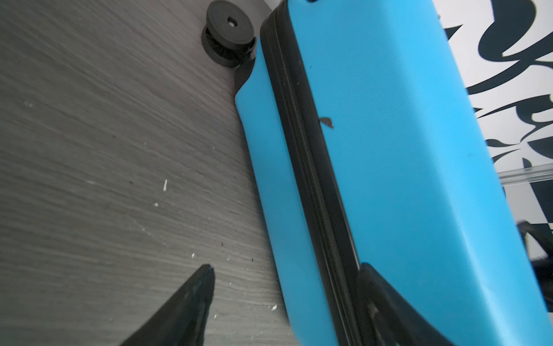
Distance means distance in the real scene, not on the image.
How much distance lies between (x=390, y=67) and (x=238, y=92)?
0.576ft

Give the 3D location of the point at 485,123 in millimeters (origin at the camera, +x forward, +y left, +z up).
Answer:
(554, -580, 115)

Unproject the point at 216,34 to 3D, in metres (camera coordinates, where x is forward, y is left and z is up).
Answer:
(0.235, 0.081, 0.149)

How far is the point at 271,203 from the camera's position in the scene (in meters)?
0.219

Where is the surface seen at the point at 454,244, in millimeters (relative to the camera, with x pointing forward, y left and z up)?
(111, -98, -42)

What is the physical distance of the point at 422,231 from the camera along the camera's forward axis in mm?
120

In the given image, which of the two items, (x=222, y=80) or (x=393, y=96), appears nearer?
(x=393, y=96)

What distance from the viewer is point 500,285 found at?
0.109 metres

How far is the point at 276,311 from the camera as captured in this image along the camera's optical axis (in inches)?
8.98

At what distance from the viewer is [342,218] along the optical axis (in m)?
0.152

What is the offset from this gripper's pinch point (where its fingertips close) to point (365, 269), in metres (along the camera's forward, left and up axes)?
(-0.007, -0.038, 0.008)

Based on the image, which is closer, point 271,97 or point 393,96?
point 393,96

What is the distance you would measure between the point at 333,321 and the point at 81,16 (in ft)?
1.102

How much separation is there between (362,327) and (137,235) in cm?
17.4

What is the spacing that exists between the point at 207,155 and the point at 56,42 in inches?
5.60

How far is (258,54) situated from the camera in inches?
8.23

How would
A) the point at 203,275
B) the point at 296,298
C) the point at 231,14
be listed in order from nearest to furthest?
the point at 203,275
the point at 296,298
the point at 231,14

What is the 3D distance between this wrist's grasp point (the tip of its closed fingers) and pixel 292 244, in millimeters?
110

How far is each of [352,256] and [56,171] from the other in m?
0.226

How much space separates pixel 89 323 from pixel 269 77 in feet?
0.754

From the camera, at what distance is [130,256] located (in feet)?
0.507

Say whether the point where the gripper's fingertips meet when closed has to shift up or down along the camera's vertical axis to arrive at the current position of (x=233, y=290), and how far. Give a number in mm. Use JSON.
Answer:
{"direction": "down", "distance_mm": 70}

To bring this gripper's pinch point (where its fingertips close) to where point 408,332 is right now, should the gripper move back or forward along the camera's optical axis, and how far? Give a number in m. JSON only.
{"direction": "back", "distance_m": 0.036}

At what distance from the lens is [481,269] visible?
10.8 centimetres

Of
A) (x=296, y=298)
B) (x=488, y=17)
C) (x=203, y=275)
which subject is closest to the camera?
(x=203, y=275)
